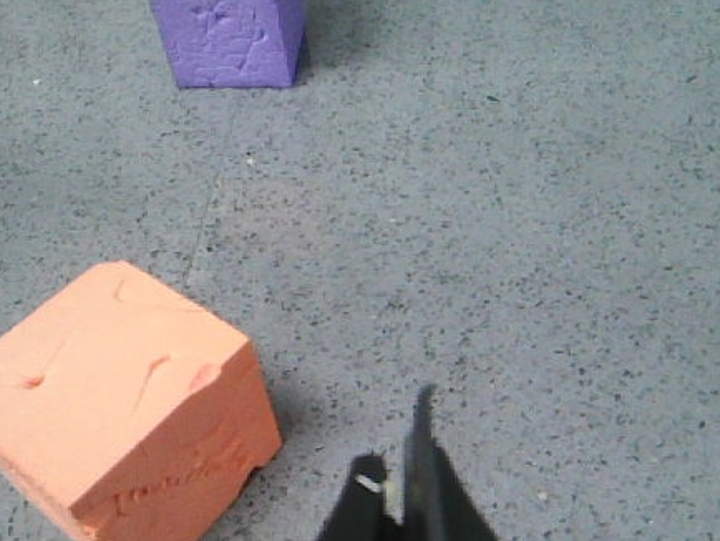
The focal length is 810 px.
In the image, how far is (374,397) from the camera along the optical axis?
0.281 metres

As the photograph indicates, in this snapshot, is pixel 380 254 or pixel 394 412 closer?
pixel 394 412

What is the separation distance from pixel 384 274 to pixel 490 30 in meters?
0.178

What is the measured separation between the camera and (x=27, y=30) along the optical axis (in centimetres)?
46.7

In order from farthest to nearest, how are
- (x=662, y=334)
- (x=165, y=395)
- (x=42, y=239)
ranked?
(x=42, y=239)
(x=662, y=334)
(x=165, y=395)

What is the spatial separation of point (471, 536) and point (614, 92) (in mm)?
337

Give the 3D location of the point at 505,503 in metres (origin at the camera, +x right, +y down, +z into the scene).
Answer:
(0.045, 0.072, 0.250)

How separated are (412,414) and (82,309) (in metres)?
0.111

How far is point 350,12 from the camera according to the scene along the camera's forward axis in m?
0.453

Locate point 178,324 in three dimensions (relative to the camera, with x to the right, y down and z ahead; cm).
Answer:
(-5.1, 1.5, 23.3)

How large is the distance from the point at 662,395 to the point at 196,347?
154 mm

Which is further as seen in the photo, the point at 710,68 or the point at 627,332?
the point at 710,68

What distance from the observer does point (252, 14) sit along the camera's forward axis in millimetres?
381

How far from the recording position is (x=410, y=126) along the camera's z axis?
38.1 cm

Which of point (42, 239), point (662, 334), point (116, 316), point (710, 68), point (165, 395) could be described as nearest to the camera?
point (165, 395)

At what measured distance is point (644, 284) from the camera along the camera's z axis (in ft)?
0.999

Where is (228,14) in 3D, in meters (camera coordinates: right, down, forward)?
(-0.060, -0.118, 0.382)

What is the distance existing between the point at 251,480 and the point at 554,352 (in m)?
0.113

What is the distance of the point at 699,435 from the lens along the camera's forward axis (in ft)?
0.853

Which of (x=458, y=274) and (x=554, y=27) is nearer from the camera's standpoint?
(x=458, y=274)

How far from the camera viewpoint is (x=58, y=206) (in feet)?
1.192

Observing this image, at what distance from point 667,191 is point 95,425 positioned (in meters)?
0.243

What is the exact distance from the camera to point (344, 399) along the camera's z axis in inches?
11.07
